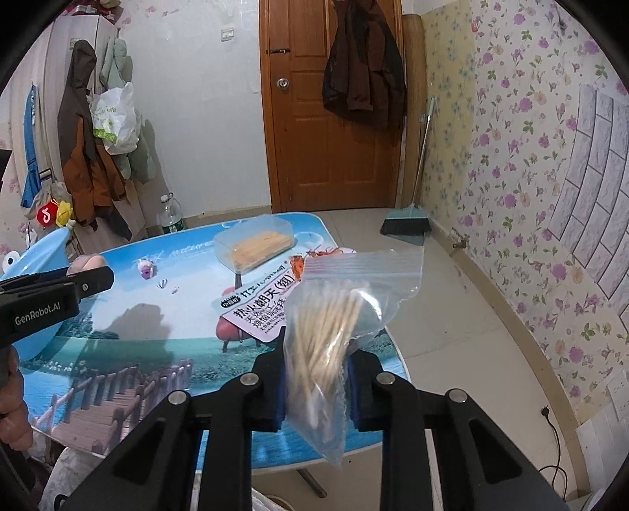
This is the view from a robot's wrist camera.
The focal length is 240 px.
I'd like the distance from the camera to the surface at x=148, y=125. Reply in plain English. Somewhere near 1.092 meters.
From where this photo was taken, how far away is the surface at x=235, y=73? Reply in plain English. 1.030 meters from the camera.
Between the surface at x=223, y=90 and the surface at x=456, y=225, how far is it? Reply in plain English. About 1.607 meters apart.
